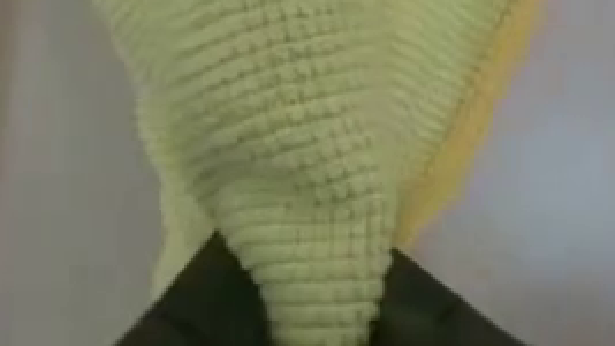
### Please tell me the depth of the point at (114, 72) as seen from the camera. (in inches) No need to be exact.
5 inches

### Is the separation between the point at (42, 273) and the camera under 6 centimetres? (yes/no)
No

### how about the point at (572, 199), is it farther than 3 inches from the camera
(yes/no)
Yes

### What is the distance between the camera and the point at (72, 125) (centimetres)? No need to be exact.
14 centimetres

